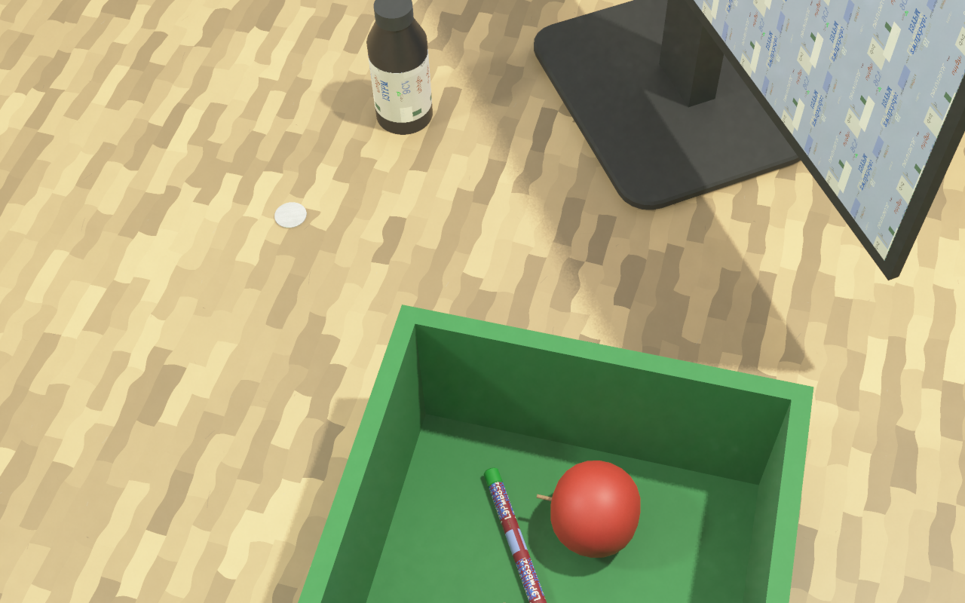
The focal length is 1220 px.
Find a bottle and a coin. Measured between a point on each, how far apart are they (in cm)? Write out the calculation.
Bottle: at (399, 68), depth ≈ 95.4 cm
Coin: at (290, 215), depth ≈ 96.9 cm
Offset across the image ≈ 14.4 cm
Depth offset = 96.9 - 95.4 = 1.5 cm
Straight-line distance = √(offset across the image² + depth offset²) = √(14.4² + 1.5²) = 14.5 cm
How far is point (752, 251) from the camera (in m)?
0.94
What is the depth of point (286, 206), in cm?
97.5
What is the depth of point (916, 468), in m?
0.84
